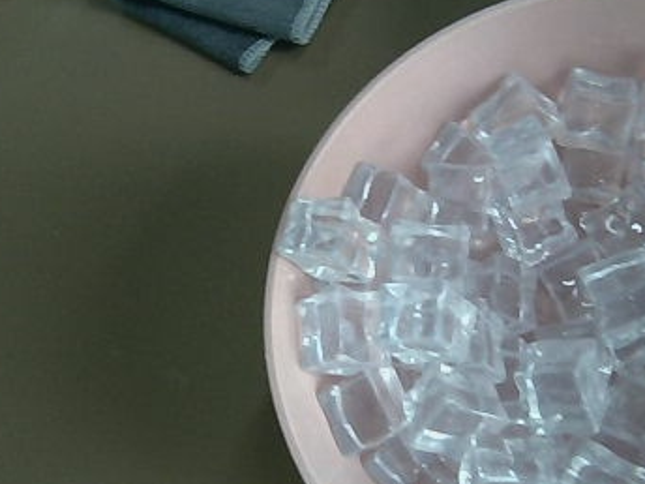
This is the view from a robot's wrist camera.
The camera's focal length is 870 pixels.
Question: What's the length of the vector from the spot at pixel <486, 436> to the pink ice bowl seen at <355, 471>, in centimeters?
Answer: 4.2 centimeters

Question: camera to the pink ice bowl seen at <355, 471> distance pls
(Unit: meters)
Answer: 0.264 meters

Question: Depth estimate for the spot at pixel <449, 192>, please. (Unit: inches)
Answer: 11.4 inches

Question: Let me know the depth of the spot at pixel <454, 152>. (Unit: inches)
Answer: 11.8 inches

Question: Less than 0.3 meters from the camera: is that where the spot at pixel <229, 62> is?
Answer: nope

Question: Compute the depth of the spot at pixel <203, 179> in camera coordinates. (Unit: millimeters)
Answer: 411 millimeters

